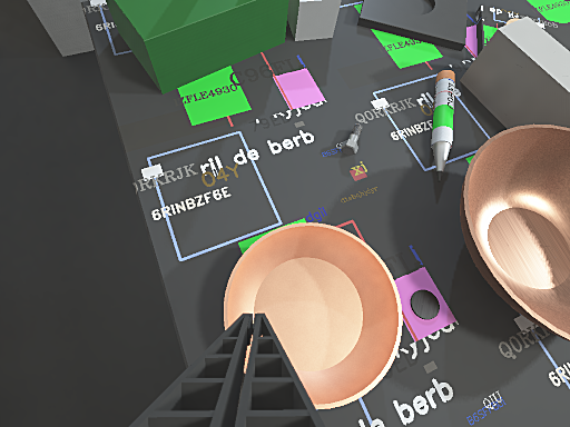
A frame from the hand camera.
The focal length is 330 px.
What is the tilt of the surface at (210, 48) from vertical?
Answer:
0°
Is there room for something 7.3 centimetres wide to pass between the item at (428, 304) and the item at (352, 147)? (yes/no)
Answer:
yes
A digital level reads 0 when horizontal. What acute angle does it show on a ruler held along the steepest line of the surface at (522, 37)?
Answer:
0°
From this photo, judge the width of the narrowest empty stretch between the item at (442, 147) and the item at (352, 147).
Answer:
6.4 centimetres
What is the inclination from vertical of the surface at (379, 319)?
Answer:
40°
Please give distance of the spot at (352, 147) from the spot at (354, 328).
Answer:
14.8 centimetres
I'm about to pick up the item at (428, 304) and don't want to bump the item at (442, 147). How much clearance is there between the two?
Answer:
9.5 centimetres
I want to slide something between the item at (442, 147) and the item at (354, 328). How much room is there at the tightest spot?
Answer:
10.3 centimetres
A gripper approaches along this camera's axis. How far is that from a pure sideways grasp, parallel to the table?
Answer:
66°
